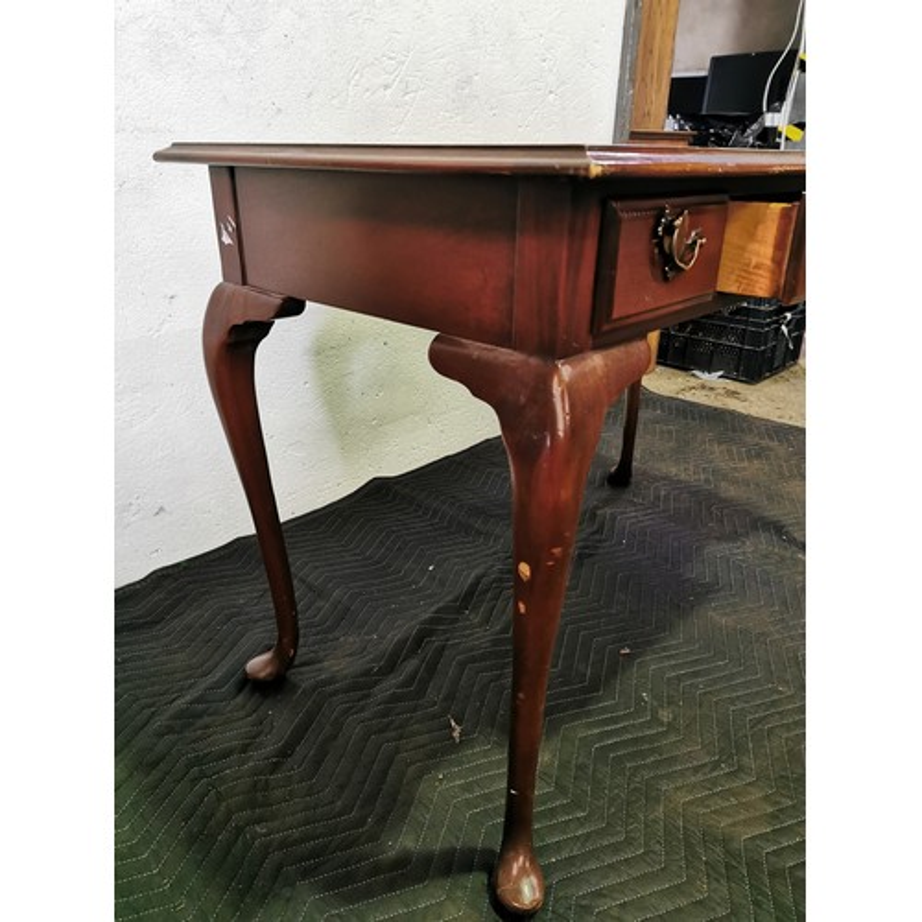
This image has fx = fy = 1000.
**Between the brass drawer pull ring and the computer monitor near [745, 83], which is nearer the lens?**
brass drawer pull ring

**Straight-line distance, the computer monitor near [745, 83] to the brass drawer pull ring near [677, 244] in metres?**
3.26

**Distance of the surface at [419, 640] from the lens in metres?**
1.65

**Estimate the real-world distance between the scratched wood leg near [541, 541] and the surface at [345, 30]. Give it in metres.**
1.19

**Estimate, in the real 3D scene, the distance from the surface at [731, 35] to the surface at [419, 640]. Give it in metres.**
4.13

